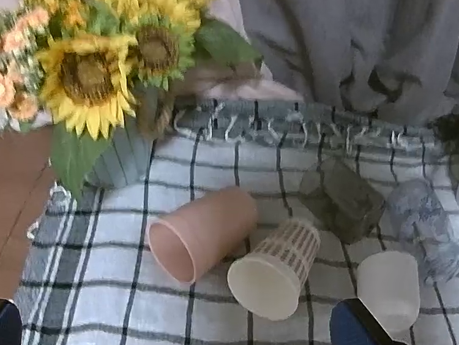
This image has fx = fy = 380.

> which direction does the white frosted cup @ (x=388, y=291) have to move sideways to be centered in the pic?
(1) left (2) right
1
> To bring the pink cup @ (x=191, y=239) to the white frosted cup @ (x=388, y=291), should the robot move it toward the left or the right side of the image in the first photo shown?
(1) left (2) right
2
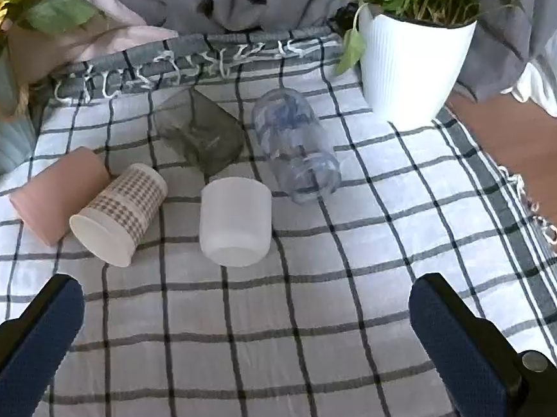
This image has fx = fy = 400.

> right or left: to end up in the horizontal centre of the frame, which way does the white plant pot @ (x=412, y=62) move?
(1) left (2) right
1
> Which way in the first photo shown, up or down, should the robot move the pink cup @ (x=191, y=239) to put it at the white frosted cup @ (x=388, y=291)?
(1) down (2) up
1
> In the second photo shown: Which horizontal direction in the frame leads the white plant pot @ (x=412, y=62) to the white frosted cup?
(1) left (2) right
1
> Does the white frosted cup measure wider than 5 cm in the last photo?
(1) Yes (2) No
1
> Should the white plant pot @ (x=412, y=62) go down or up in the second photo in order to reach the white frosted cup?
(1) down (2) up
1
